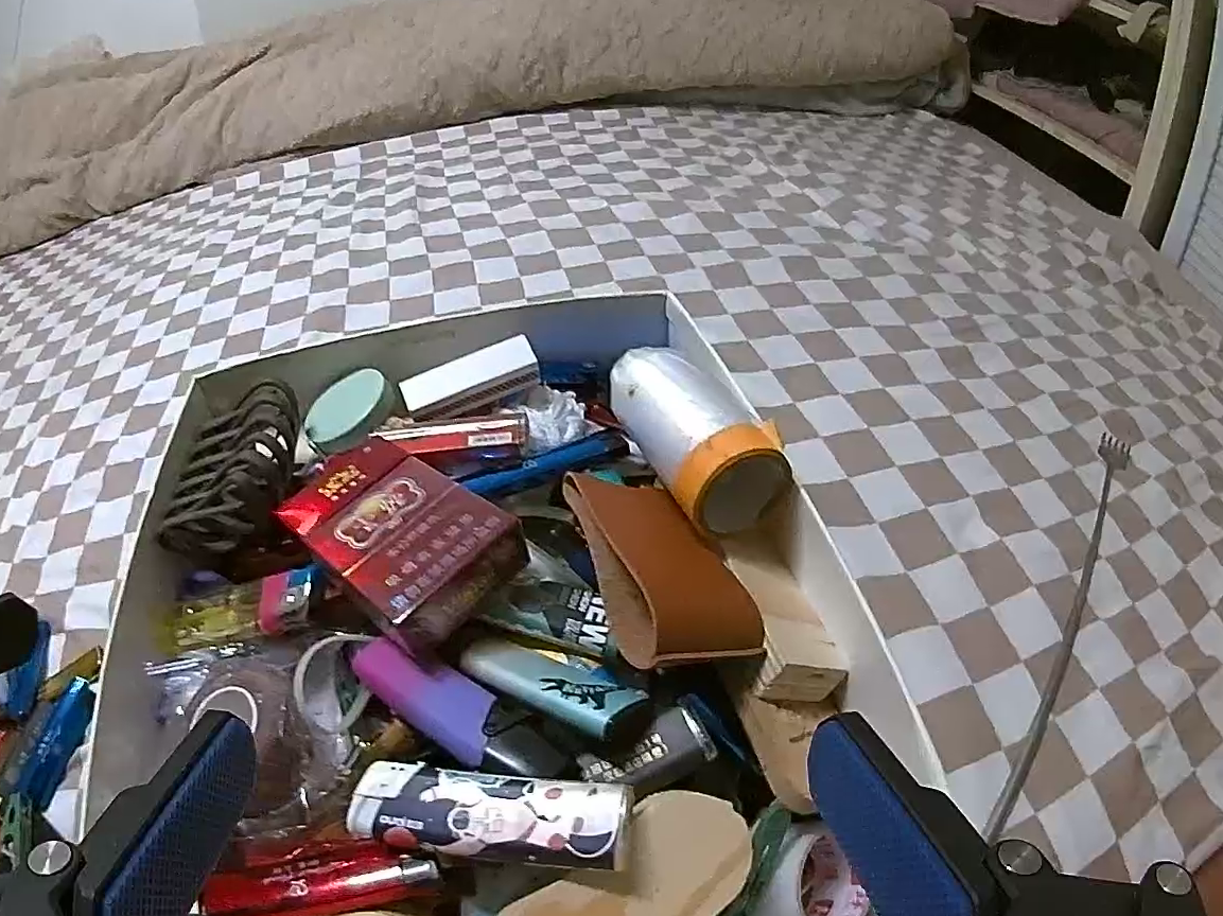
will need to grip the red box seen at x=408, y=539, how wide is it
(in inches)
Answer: 2.1
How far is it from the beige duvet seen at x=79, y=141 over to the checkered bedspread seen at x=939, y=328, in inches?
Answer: 48.8
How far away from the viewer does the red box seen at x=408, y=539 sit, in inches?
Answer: 8.7
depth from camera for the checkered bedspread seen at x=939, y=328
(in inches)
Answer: 18.6
